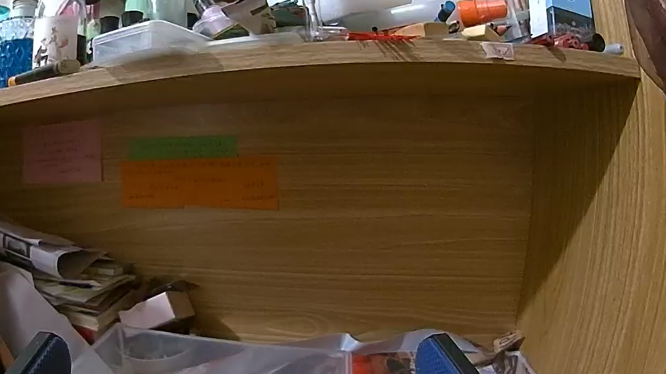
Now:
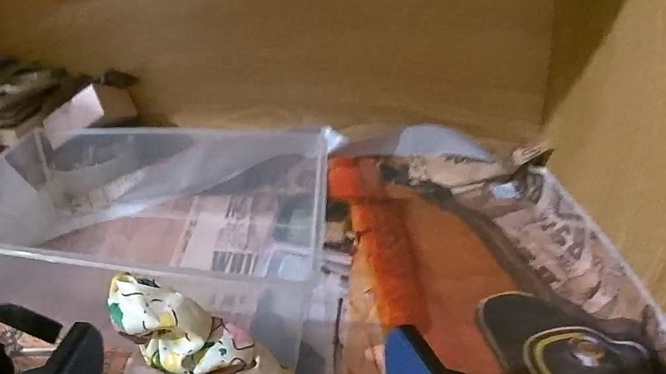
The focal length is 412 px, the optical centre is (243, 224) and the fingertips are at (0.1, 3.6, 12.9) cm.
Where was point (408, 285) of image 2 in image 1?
out of view
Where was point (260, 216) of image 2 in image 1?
out of view
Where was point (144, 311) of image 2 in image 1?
out of view
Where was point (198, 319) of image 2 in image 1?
out of view
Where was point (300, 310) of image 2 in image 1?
out of view
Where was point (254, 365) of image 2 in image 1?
out of view
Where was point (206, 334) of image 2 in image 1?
out of view
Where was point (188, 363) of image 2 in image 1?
out of view
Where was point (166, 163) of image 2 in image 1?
[223, 360]
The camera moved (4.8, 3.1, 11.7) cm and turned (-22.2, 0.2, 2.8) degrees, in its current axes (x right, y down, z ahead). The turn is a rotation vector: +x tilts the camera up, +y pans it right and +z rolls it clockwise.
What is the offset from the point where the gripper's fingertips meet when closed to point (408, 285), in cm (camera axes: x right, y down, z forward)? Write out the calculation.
In image 1: out of view, so can't triangulate
Estimated depth ≈ 25.9 cm
Right of the camera ≈ 11.1 cm
Down from the camera ≈ 4.2 cm
Offset = (right, down, depth) − fingertips = (11.1, 4.2, 25.9) − (0.1, 3.6, 12.9) = (11.0, 0.6, 13.0) cm
Between the fingers? no
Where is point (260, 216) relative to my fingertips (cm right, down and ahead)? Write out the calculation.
In image 1: out of view, so can't triangulate
Estimated depth ≈ 34.0 cm
Right of the camera = (x − centre x) × depth / focal length = (260 − 243) × 34.0 / 412 = 1.4 cm
Down from the camera = (y − centre y) × depth / focal length = (216 − 224) × 34.0 / 412 = -0.7 cm
Offset = (right, down, depth) − fingertips = (1.4, -0.7, 34.0) − (0.1, 3.6, 12.9) = (1.3, -4.3, 21.1) cm
Between the fingers? no
